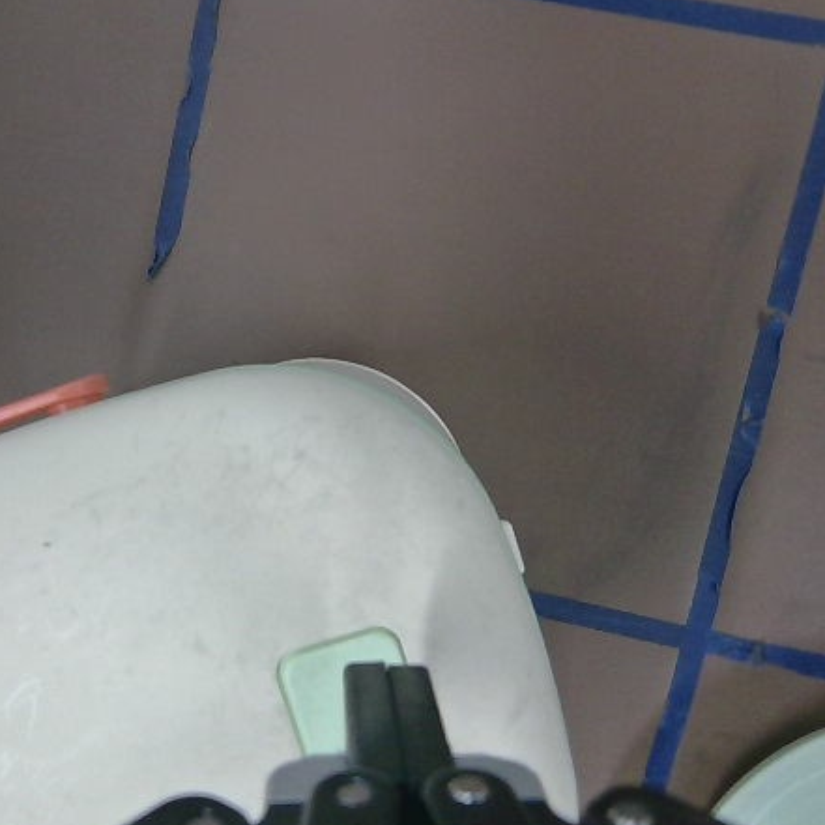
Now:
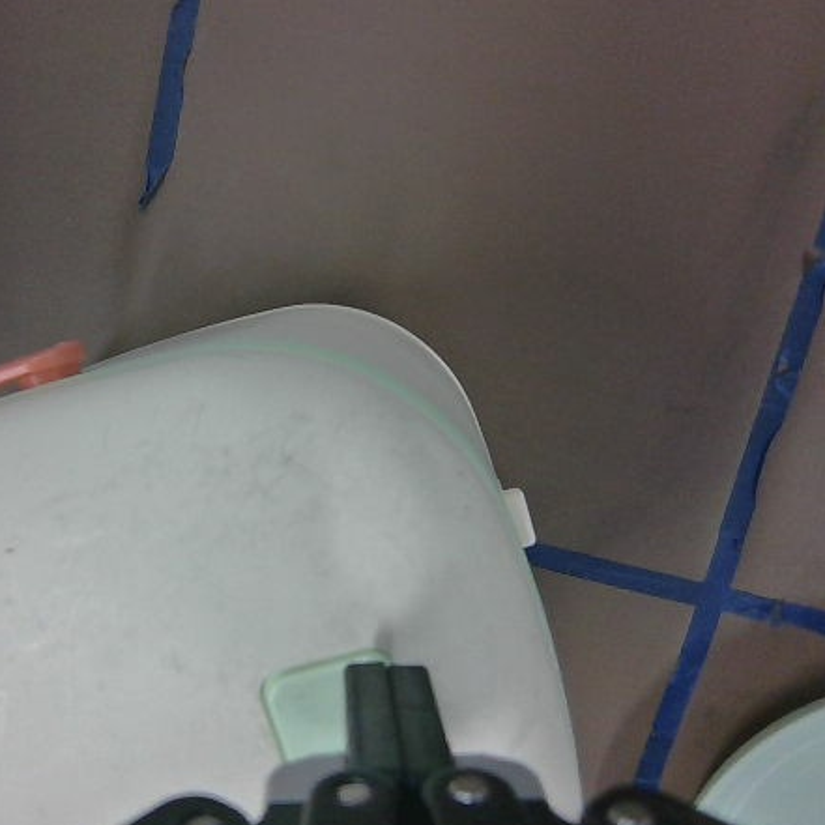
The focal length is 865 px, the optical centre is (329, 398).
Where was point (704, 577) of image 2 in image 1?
[686, 620]
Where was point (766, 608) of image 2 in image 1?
[747, 650]
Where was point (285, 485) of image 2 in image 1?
[299, 477]
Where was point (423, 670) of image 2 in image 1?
on the gripper
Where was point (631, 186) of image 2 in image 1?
[598, 252]
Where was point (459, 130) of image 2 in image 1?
[441, 204]
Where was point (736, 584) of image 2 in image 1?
[717, 626]
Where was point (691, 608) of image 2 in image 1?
[675, 651]
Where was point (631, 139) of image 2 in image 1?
[596, 211]
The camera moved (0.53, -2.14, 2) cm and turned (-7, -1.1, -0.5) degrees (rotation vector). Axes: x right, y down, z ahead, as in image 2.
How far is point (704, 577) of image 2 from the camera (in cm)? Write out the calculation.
Match in image 1: (686, 620)
Lens distortion: small
Without the rotation = (686, 620) rotated by (7, 1.1, 0.5) degrees = (695, 515)
Shift in y = 515 - 577 = -62 px
Pixels from centre = 515 - 398 = 117 px
Depth = (focal length * move down - pixels from centre * move ahead) / shift = (865 * (-2.14) - 117 * 2) / (-62) = (-1851.1 - 234) / (-62) = -2085.1 / (-62) = 33.6 cm
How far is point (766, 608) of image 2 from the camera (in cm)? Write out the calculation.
Match in image 1: (747, 650)
Lens distortion: small
Without the rotation = (747, 650) rotated by (7, 1.1, 0.5) degrees = (754, 544)
Shift in y = 544 - 608 = -64 px
Pixels from centre = 544 - 398 = 146 px
Depth = (focal length * move down - pixels from centre * move ahead) / shift = (865 * (-2.14) - 146 * 2) / (-64) = (-1851.1 - 292) / (-64) = -2143.1 / (-64) = 33.5 cm
